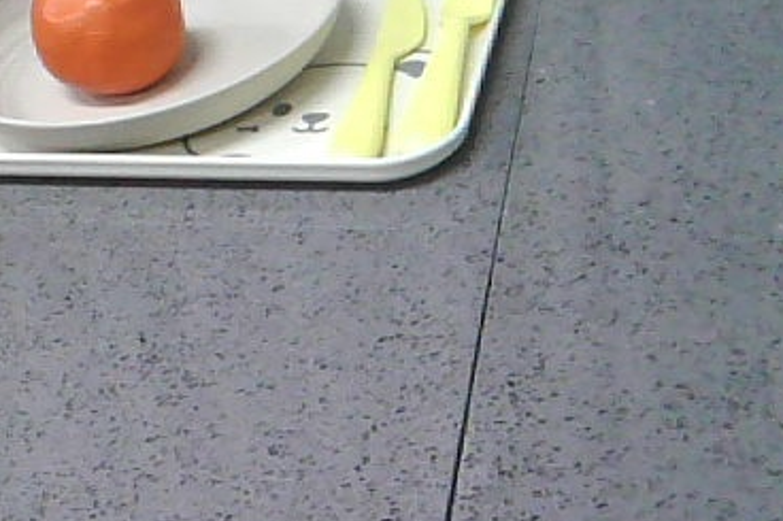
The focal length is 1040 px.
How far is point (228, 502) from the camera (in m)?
0.316
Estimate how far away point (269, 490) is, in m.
0.317
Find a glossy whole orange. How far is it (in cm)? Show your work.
Position in the image: (109, 32)
Edges: (32, 21), (184, 21)
Apparent size = 184 - 32 = 152 px
Real size ~ 6.8 cm
Distance from the camera = focal length * real size / apparent size = 1040 * 6.8 / 152 = 46.5 cm
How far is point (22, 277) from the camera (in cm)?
42.0
